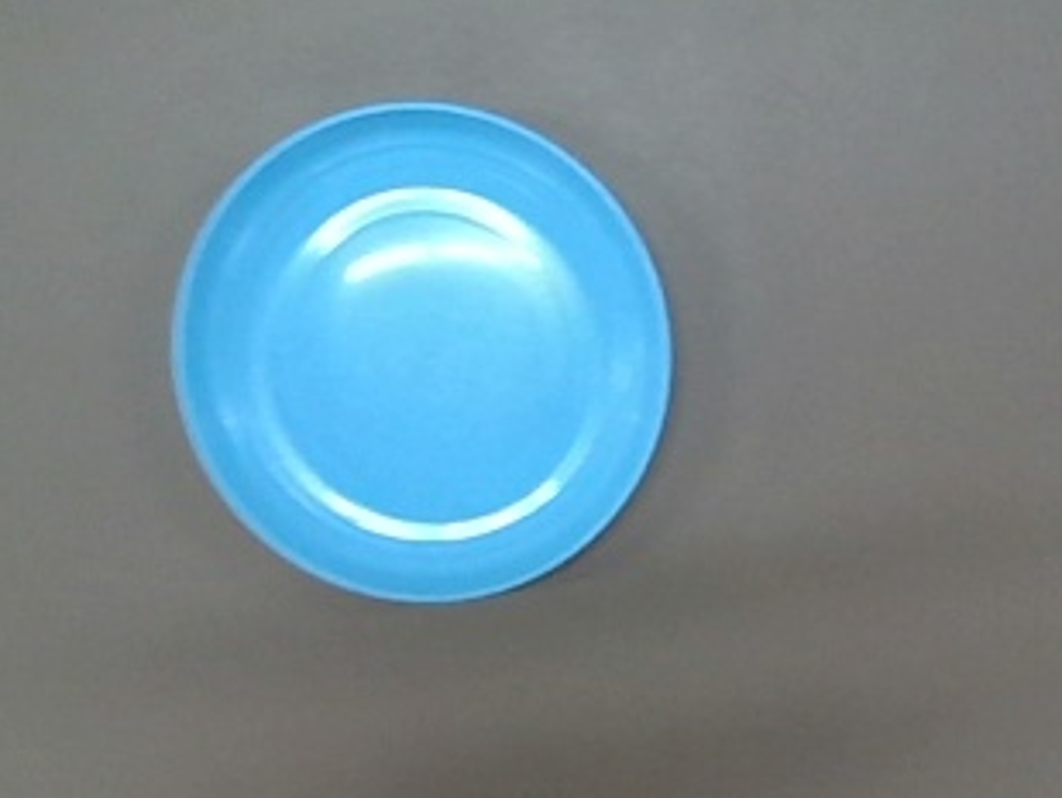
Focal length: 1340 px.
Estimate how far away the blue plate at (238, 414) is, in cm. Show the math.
Actual size ~ 19.9 cm
Edge pixels: (173, 354), (671, 354)
Size in the image = 671 - 173 = 498 px
Distance from the camera = focal length * actual size / size in the image = 1340 * 19.9 / 498 = 53.5 cm
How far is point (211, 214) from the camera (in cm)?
51.9
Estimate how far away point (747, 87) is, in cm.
53.6
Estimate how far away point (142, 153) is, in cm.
53.6
